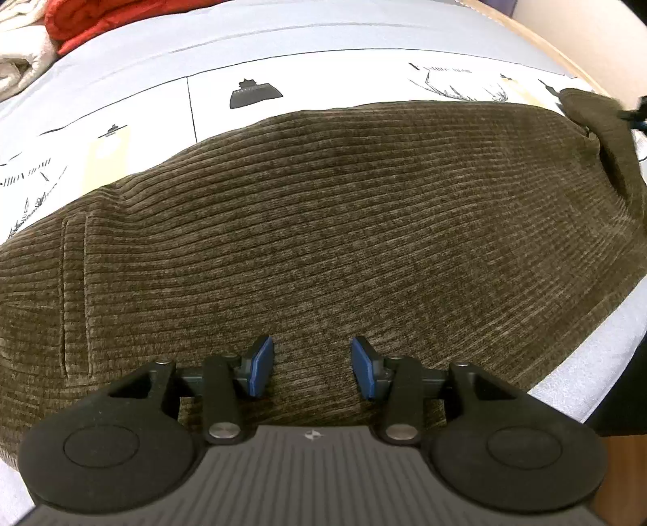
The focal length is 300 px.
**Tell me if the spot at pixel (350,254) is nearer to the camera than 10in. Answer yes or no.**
Yes.

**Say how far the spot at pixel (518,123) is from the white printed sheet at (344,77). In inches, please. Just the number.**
8.2

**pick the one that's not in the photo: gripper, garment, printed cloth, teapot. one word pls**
Teapot

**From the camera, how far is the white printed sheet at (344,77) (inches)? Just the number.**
12.2

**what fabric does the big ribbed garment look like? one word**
Corduroy

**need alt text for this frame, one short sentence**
A black gripper with blue-tipped fingers faces a brown ribbed garment laid out on a pale surface.

